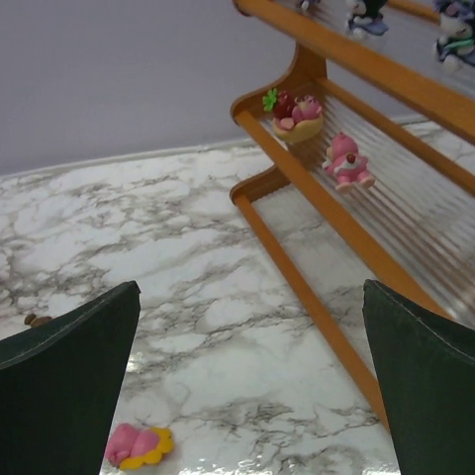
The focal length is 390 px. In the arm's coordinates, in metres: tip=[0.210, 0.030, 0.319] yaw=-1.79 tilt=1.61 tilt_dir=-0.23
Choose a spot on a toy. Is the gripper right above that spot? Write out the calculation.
Toy: at (344, 163)
Spot straight below the gripper: (325, 470)
Gap right in the picture ~ 0.063 m
Gap up in the picture ~ 0.225 m
Picture right, in the arm's axes = (cos(yaw), sin(yaw)) = (cos(-1.79), sin(-1.79)) = (-0.217, -0.976)
Picture up, in the arm's axes = (-sin(yaw), cos(yaw)) = (0.976, -0.217)
Move = gap right * picture right + gap up * picture up = 0.063 * (-0.217, -0.976) + 0.225 * (0.976, -0.217) = (0.206, -0.110) m
New position = tip + move = (0.210, 0.030) + (0.206, -0.110) = (0.416, -0.080) m
Length of the move = sqrt(0.206**2 + (-0.110)**2) = 0.234 m
Lined up (within 0.02 m)? 0.234 >= 0.02, so no
